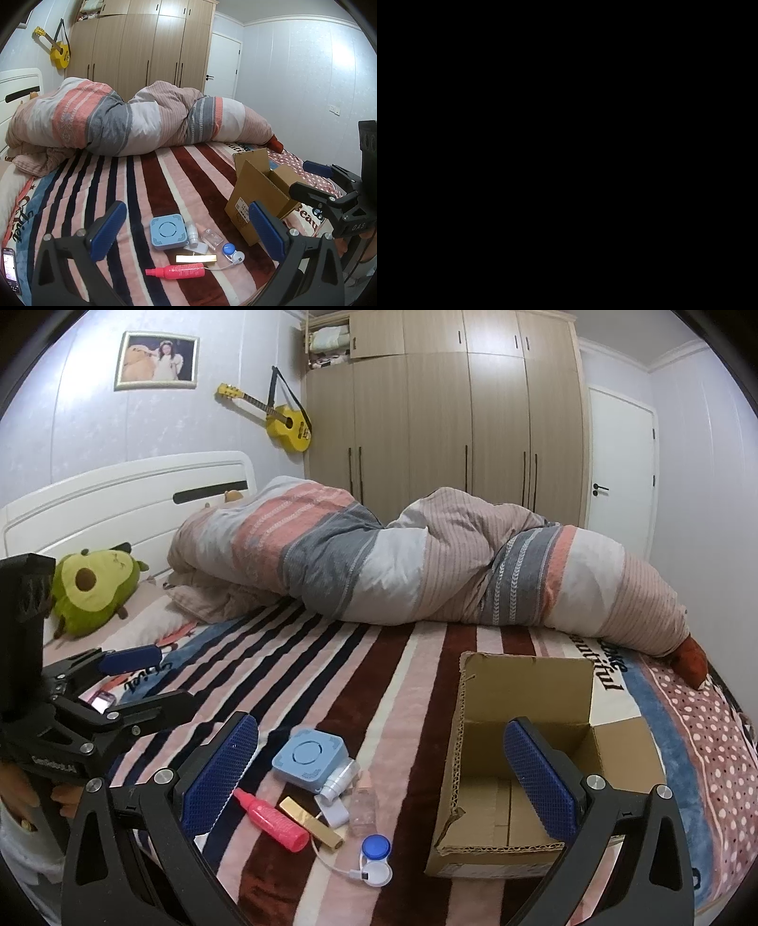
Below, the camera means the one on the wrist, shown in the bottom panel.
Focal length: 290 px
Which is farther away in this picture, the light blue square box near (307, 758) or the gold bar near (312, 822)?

light blue square box

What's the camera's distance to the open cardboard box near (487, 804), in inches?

11.4

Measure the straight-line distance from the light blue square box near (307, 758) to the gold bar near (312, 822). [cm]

8.5

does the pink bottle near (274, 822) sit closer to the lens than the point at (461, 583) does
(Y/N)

Y

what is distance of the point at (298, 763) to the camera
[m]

0.331

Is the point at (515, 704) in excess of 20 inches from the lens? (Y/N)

N

